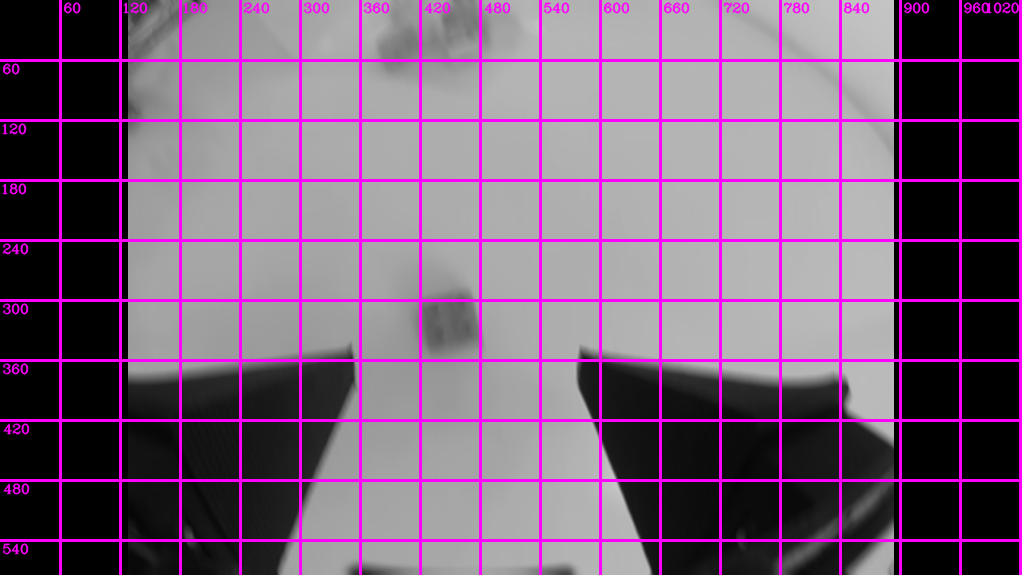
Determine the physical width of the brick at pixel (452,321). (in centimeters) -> 3
